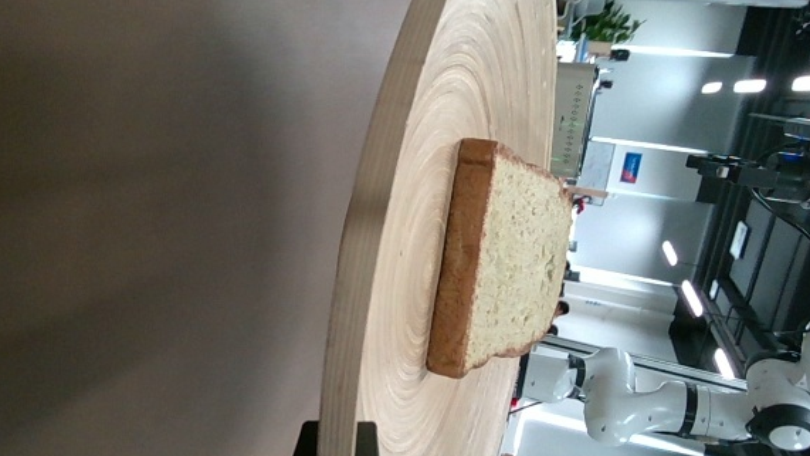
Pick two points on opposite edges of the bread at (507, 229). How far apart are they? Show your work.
Real size ~ 10.1 cm
Edge pixels: (487, 359), (519, 159)
Size in pixels = sqrt((519 - 487)**2 + (359 - 159)**2) = 203 px
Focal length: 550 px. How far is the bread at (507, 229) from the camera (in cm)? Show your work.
Distance = focal length * real size / size in pixels = 550 * 10.1 / 203 = 27.4 cm
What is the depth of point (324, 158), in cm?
38.9
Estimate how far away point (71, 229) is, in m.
0.199
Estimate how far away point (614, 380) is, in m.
1.211
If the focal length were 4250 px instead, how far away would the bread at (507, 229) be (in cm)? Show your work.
Distance = focal length * real size / size in pixels = 4250 * 10.1 / 203 = 211.5 cm
